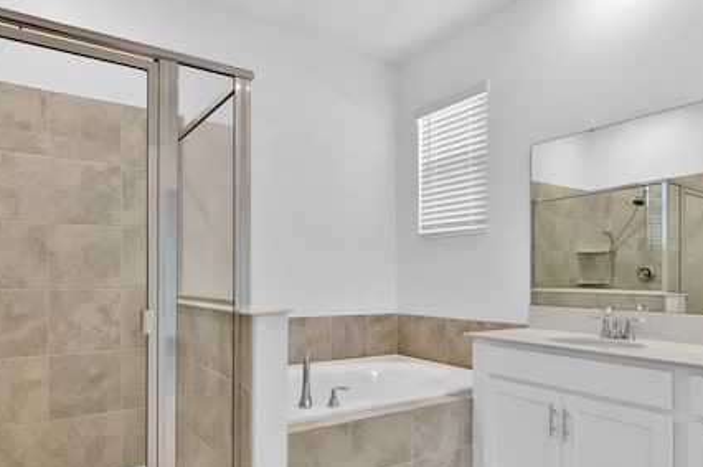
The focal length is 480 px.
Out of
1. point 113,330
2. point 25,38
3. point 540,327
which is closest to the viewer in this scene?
point 25,38

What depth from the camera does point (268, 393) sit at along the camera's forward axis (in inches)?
65.5

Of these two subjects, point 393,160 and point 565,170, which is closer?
point 565,170

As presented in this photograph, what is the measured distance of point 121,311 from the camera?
2047mm

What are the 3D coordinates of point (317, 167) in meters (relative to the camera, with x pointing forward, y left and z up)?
(3.21, 0.23, 0.42)

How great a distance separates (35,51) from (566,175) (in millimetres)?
2537

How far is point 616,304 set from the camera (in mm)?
2326

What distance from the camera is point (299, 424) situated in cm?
185

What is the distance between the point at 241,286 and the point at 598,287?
1.74m

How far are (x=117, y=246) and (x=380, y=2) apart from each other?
77.7 inches

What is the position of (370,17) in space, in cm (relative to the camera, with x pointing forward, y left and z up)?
(303, -11, 129)

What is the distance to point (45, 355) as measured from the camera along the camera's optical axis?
221 cm

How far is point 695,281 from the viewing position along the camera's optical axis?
6.77 feet

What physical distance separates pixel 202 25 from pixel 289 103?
65cm

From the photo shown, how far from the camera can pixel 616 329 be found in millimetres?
2231

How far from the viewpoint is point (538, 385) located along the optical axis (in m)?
2.04

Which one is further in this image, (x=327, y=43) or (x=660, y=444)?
(x=327, y=43)

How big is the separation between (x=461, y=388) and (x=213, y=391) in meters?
1.27

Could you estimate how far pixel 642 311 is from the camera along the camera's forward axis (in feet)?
7.31

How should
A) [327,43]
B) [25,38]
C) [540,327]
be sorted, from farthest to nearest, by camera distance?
[327,43]
[540,327]
[25,38]

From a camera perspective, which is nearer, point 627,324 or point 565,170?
point 627,324

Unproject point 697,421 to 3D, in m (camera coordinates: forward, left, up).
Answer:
(1.59, -1.13, -0.62)

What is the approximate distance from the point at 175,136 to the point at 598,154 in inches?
78.2
